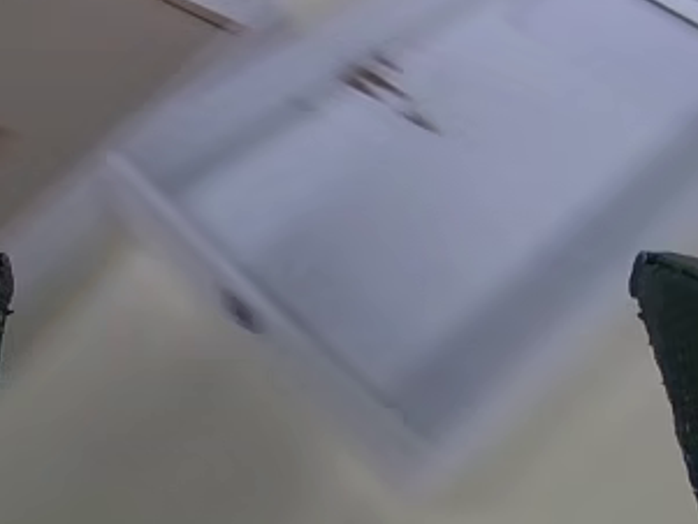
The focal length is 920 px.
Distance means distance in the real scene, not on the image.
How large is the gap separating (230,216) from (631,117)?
0.100m

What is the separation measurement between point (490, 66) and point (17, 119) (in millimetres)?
120

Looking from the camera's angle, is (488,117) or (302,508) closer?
(302,508)

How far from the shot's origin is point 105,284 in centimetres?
19.0

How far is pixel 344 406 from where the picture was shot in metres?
0.172

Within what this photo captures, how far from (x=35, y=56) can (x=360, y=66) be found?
0.282ft

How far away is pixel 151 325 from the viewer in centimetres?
18.5

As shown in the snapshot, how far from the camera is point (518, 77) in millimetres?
234

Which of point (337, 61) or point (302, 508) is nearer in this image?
point (302, 508)

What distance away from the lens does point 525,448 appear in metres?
0.170

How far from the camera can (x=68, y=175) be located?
0.210 m

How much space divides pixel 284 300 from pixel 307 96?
0.060 meters

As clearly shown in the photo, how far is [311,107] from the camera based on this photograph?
0.221 m

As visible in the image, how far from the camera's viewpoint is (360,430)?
0.557 feet

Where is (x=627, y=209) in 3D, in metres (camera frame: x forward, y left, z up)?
(0.207, -0.060, 0.012)

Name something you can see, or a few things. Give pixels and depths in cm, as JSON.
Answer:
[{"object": "lid", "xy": [511, 133], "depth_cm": 22.2}]

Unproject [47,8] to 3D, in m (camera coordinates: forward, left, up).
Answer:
(0.245, 0.084, 0.071)
